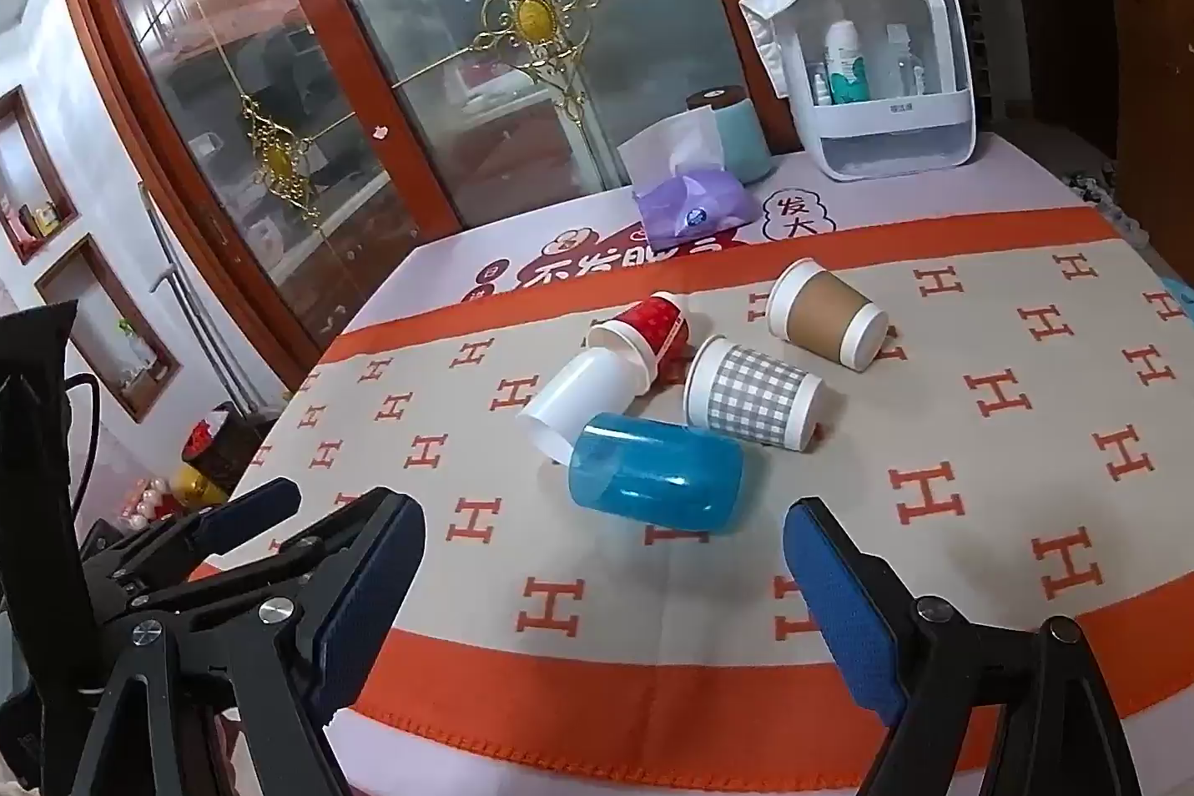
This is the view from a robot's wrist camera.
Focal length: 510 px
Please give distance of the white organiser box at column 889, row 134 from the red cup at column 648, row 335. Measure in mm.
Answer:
about 480mm
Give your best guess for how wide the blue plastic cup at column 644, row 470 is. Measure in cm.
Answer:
about 6.9cm
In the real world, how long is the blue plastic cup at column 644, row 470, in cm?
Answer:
about 11.4cm
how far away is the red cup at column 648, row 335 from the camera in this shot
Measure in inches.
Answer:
about 17.1in
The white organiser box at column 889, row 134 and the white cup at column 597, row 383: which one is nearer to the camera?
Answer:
the white cup
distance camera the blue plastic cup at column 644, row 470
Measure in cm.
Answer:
about 32.8cm
